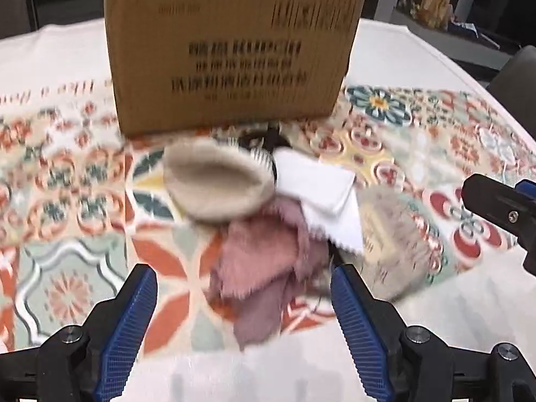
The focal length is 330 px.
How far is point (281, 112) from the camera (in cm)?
34.2
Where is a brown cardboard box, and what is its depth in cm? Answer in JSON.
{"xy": [225, 40], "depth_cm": 26.3}
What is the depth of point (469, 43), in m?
2.08
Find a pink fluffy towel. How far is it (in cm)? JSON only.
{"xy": [269, 255], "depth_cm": 21.4}
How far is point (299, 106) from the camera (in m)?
0.34
